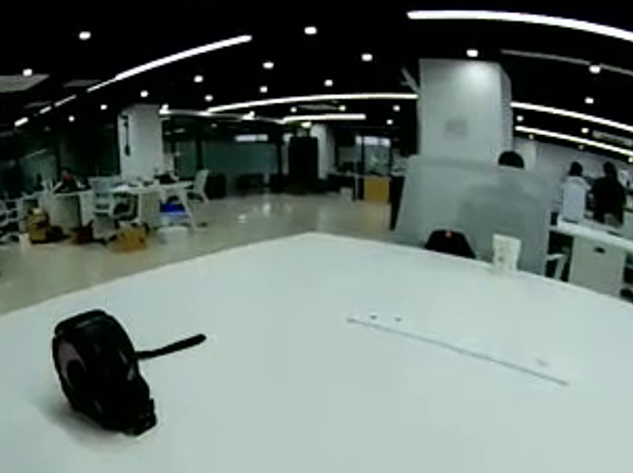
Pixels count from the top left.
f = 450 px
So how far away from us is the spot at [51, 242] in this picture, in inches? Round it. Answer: 190 inches
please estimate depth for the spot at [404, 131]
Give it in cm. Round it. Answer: 594 centimeters
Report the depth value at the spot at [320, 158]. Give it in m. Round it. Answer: 6.07 meters
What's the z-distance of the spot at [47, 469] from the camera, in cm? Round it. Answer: 24 centimeters
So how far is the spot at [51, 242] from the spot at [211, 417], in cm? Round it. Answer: 547 centimeters
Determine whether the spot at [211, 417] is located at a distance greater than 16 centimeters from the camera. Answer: Yes
